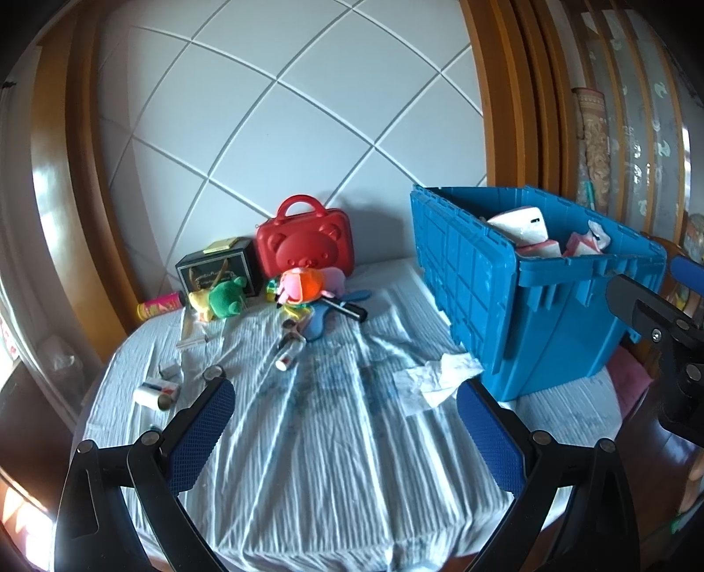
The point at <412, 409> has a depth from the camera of 17.0 in.
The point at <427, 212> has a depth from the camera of 21.7 in.
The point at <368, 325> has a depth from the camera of 26.1 in.
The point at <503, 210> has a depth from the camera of 28.0 in.
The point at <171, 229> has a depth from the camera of 32.9 in.
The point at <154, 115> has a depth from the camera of 24.1 in.
